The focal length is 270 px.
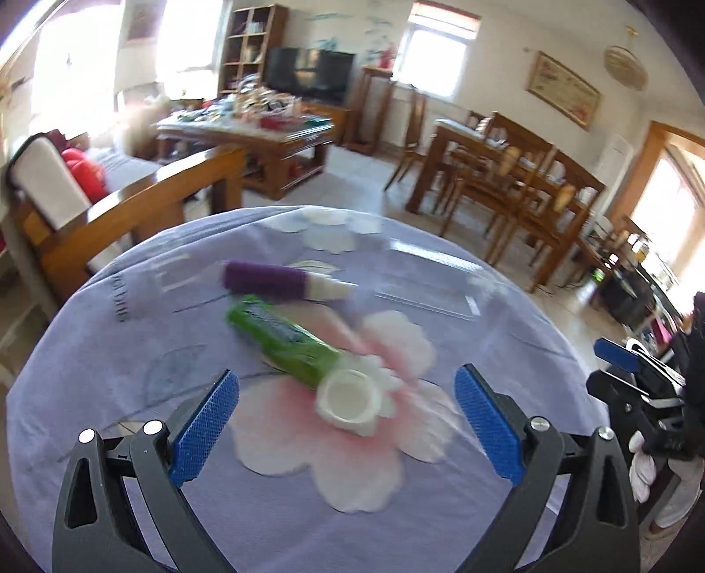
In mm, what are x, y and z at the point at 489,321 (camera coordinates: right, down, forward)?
(145, 27, 249)

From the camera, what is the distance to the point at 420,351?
0.692 feet

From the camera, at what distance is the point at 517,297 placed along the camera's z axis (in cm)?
28.6

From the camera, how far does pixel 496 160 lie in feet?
4.34

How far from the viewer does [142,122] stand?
61.93 inches

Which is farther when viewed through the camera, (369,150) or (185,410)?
(369,150)

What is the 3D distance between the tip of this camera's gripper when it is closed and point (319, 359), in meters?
0.04

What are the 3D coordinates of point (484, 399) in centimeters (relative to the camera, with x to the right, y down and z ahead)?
(4.7, 3.5, 7.9)

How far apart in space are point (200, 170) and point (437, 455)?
38.22 inches

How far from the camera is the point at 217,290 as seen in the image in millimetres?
212

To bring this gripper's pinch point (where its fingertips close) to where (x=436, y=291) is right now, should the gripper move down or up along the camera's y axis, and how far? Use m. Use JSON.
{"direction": "up", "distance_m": 0.039}

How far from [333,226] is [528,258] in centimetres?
241.8

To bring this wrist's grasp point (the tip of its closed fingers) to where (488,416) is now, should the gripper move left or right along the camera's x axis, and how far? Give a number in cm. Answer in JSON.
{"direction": "right", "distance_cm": 4.8}

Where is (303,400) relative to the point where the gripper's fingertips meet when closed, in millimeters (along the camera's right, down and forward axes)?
(-27, 33, 35)

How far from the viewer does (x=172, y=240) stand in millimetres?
236

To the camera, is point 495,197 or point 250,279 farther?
point 495,197

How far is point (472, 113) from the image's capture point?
7.599ft

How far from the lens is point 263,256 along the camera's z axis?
25.3 centimetres

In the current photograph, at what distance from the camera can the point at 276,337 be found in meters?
0.17

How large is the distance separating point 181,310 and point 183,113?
93.64 inches

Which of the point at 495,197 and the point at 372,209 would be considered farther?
the point at 372,209

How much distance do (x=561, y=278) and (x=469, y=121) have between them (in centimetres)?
196.6

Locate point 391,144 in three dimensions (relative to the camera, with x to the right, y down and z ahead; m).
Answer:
(0.543, -1.829, 2.927)

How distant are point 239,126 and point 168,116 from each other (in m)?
1.26

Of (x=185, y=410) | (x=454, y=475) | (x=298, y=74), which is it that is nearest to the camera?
(x=185, y=410)

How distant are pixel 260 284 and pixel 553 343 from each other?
32.0 cm

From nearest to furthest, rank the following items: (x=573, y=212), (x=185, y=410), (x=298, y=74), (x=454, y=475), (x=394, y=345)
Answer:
(x=185, y=410)
(x=454, y=475)
(x=394, y=345)
(x=573, y=212)
(x=298, y=74)
